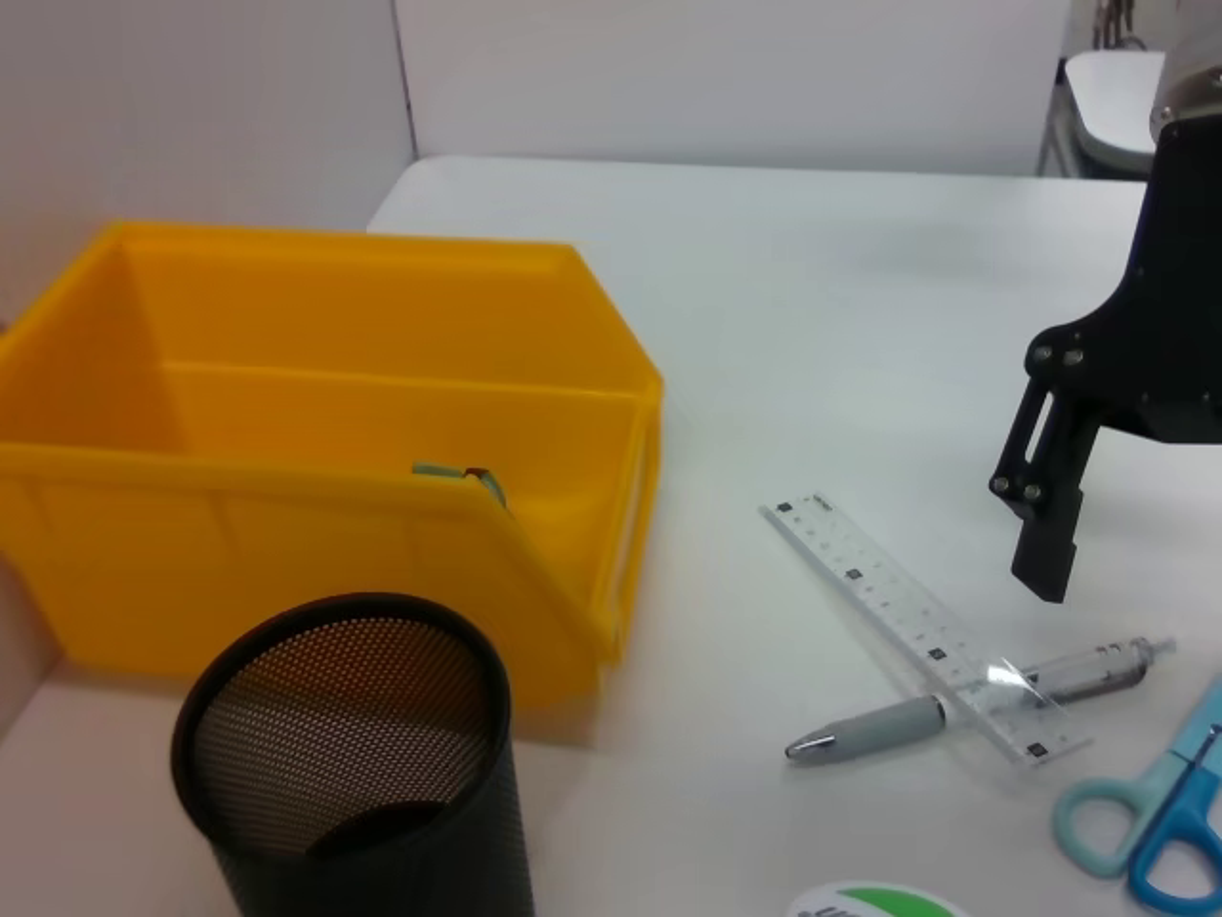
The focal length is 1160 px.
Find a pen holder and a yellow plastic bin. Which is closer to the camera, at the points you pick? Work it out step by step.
Pen holder: at (340, 759), depth: about 34.8 cm
Yellow plastic bin: at (226, 400), depth: about 49.0 cm
Compare the depths: 34.8 < 49.0
Closer: pen holder
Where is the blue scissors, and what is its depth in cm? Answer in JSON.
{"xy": [1169, 801], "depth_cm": 37.2}
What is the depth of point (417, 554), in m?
0.355
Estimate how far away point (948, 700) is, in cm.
40.4
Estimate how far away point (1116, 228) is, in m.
0.668
